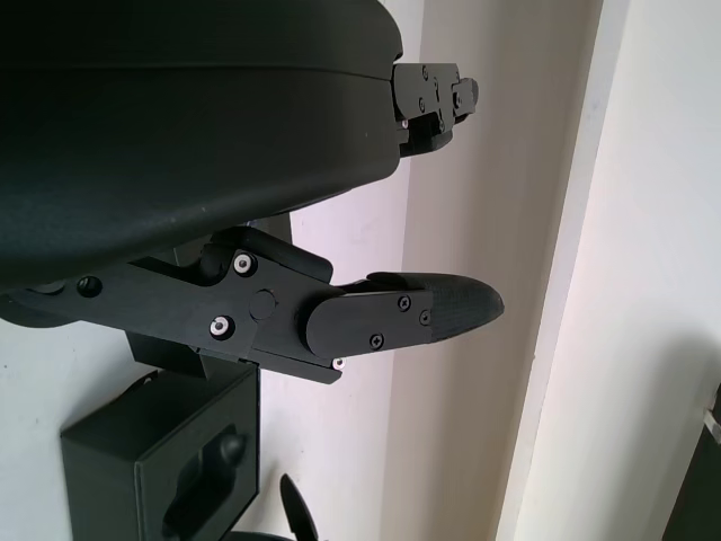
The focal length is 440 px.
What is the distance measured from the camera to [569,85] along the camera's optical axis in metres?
0.560

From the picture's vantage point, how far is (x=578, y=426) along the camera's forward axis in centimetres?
71.8

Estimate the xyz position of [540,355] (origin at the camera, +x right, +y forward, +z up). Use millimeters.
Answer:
(254, 622, -126)

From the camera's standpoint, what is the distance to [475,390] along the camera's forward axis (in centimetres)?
68.6

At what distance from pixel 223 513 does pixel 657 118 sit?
67.0cm

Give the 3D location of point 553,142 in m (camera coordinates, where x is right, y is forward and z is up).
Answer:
(0.256, 0.581, 0.164)

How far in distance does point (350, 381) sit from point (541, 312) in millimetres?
297

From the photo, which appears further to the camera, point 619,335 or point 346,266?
point 619,335

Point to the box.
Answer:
[180,479]

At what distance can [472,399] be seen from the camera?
2.265ft

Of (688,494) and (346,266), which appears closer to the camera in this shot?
(346,266)

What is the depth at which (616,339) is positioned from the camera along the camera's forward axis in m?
0.671

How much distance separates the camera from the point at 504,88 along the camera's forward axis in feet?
1.889

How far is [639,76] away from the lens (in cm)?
56.8

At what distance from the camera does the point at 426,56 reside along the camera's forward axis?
0.581 metres

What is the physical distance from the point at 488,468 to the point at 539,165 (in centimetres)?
48.5

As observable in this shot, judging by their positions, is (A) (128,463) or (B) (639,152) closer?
(A) (128,463)

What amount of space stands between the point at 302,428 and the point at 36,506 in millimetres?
234
